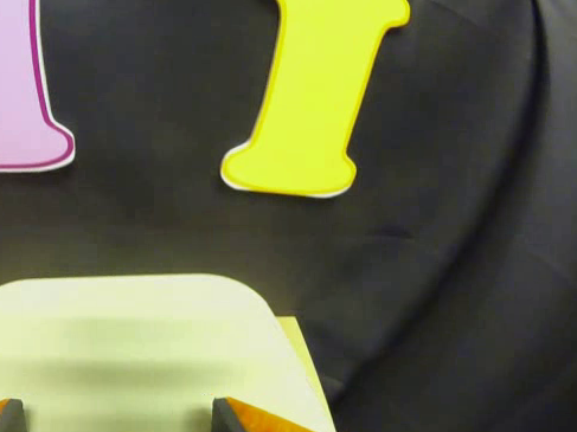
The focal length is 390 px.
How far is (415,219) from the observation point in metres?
0.526

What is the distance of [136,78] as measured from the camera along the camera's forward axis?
309mm

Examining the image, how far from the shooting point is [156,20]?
0.926 feet

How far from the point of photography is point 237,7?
297 mm

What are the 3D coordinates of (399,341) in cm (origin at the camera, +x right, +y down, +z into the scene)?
(22.7, 24.2, 65.8)

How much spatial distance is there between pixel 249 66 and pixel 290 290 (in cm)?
36.8

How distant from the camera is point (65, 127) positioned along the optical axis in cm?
31.1

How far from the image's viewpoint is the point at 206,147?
0.375m

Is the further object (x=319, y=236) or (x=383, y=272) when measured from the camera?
(x=383, y=272)

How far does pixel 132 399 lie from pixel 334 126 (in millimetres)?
343

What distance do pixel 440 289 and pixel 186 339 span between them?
0.514m

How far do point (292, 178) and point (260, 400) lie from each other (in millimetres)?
291

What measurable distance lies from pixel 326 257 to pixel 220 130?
257mm

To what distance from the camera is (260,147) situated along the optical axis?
39.1 centimetres

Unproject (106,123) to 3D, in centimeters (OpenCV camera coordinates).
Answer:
(-16.5, -10.4, 32.4)

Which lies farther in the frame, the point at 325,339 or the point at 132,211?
the point at 325,339

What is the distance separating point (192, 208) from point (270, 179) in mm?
96

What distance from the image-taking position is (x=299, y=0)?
30.3 cm

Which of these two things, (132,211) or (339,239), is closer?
(132,211)

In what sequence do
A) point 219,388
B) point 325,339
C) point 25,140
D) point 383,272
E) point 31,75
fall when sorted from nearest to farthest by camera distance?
point 219,388, point 31,75, point 25,140, point 383,272, point 325,339

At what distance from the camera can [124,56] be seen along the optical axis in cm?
29.2

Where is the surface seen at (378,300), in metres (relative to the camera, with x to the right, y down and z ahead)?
(0.161, 0.149, 0.624)

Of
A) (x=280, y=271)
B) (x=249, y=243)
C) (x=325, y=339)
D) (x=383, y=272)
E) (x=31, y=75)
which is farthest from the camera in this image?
(x=325, y=339)
